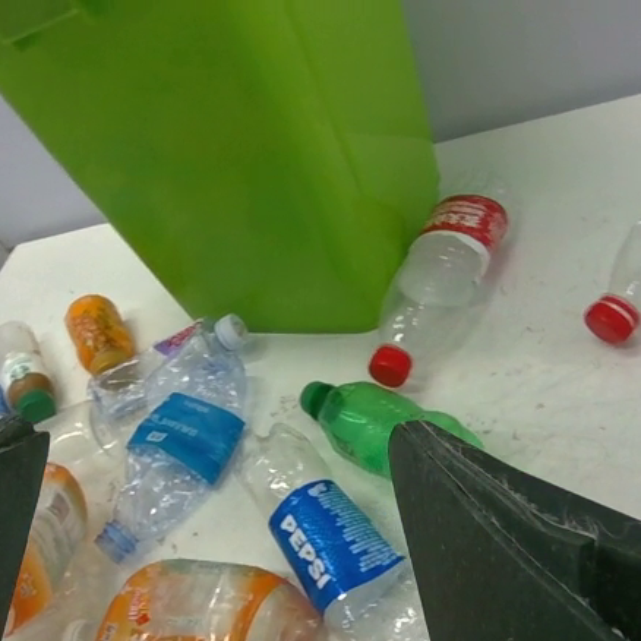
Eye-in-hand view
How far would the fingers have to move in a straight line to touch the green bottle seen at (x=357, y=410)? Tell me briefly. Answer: Measured from the fingertips, the green bottle seen at (x=357, y=410) is 32.3 cm away.
